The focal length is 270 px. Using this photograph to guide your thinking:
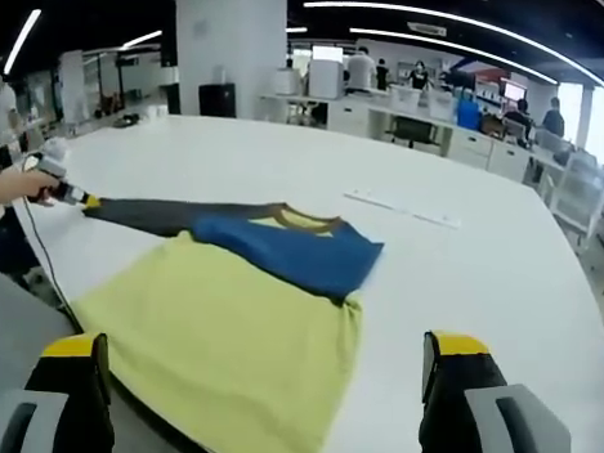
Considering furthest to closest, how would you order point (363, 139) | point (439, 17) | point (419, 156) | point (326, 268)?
point (439, 17) > point (363, 139) > point (419, 156) > point (326, 268)

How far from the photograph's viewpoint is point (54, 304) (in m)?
0.280

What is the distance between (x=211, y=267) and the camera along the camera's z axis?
399 millimetres

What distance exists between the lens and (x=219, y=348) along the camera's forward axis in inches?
11.15

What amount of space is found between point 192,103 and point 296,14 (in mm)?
4123

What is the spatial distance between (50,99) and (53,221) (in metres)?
6.194

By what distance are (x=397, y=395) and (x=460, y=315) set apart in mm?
169

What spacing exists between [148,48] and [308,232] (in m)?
6.769

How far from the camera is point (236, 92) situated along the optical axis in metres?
2.725

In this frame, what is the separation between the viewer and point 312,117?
3.888 meters

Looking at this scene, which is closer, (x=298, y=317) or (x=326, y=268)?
(x=298, y=317)

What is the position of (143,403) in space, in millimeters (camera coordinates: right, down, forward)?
(-159, 192, 207)

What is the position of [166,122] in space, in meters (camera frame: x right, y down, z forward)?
(-0.764, -0.599, 1.345)

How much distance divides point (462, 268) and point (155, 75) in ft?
21.237

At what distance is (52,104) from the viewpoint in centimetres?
352.9

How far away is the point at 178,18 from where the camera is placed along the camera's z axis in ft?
7.928

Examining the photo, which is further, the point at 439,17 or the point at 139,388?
the point at 439,17

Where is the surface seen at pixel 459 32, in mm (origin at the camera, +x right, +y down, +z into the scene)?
(3828, -4310, 4293)

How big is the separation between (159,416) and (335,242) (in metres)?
0.375

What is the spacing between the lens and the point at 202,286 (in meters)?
0.363

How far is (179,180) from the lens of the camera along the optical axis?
0.668m

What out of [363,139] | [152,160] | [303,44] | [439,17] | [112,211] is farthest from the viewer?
[303,44]

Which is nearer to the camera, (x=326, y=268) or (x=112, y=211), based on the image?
(x=326, y=268)
